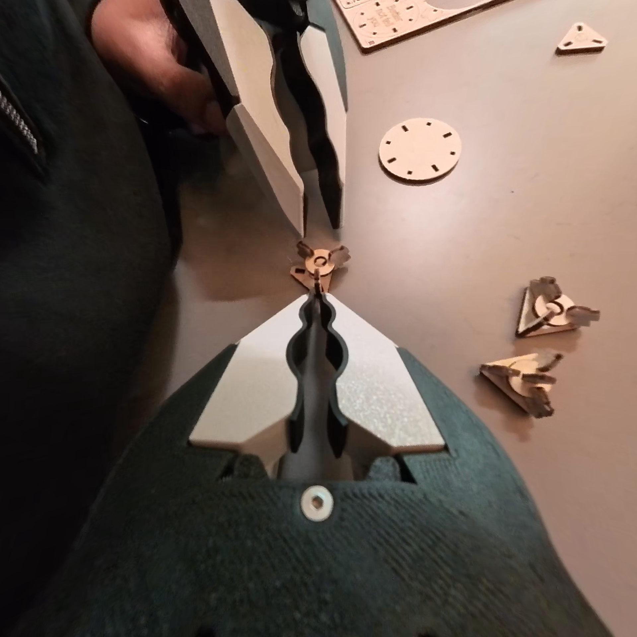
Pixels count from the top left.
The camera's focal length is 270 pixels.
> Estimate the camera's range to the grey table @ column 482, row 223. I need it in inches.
6.3 in.
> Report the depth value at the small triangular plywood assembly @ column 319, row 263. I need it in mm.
163 mm.
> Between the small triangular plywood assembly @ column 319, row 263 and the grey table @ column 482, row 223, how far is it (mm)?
101 mm.
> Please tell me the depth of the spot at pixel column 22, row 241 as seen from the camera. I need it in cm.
10.3 cm.
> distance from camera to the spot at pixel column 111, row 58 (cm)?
15.1 cm.
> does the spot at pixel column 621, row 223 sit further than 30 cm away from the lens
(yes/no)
No.
